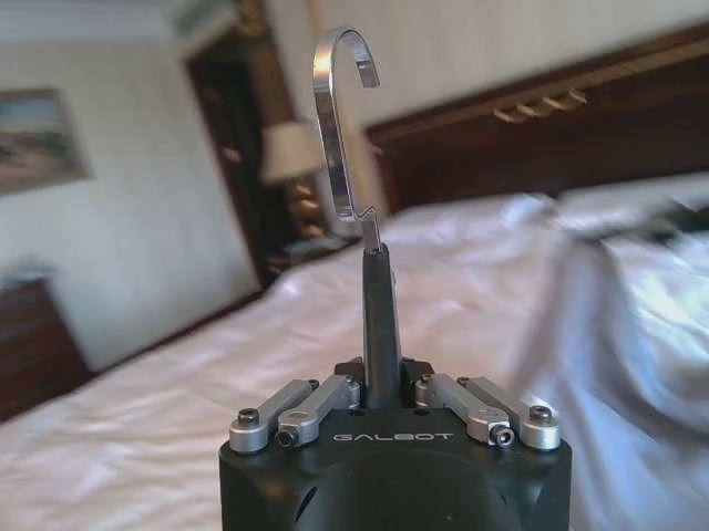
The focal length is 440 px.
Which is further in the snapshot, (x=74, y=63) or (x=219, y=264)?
(x=219, y=264)

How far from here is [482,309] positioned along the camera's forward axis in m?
1.184

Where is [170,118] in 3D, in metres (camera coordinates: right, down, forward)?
(-1.500, -1.230, 3.497)

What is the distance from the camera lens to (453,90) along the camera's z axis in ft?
7.118

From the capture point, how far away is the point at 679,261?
101.6cm

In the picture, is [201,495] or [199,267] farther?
[199,267]

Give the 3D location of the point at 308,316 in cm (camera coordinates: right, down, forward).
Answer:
(-16.6, 16.0, 152.5)

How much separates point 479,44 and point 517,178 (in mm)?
645

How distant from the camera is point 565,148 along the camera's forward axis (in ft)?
6.199

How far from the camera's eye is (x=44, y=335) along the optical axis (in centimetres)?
248.7

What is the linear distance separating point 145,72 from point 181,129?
47.8cm

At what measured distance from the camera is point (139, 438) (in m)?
1.004

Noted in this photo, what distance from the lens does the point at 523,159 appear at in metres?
2.028

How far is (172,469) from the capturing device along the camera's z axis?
850mm

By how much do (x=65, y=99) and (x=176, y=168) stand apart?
2.805 ft

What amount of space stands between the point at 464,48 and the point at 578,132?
2.211 feet

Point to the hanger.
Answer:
(325,94)

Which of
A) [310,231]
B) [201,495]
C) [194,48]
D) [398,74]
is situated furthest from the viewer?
[194,48]
